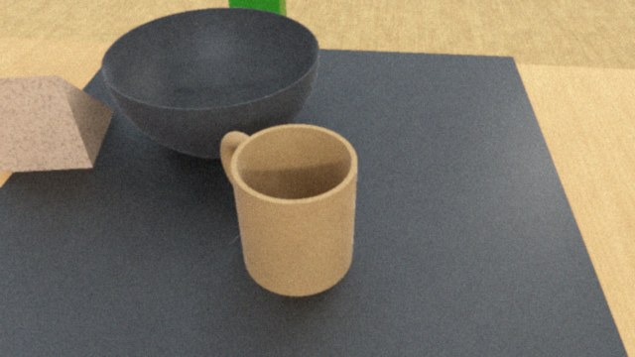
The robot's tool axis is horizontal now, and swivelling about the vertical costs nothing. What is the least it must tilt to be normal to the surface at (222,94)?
90 deg
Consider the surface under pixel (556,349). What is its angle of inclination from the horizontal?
0 deg
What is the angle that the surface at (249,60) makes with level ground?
57 deg
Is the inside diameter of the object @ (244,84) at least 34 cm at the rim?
No
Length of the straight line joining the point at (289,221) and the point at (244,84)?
24 cm
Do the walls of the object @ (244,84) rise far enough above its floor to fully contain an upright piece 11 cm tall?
No
